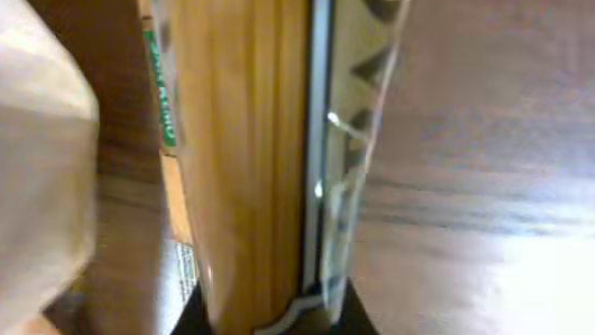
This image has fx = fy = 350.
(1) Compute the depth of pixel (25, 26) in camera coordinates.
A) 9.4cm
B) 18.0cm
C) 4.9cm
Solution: A
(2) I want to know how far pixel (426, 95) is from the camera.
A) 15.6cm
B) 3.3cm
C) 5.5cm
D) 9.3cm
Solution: D
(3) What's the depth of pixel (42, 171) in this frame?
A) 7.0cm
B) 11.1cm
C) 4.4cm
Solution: B
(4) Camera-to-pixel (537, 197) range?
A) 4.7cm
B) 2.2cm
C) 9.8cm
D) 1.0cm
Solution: C
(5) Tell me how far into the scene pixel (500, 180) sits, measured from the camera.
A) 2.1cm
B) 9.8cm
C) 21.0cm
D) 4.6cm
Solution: B
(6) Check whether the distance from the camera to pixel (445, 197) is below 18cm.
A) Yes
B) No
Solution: A
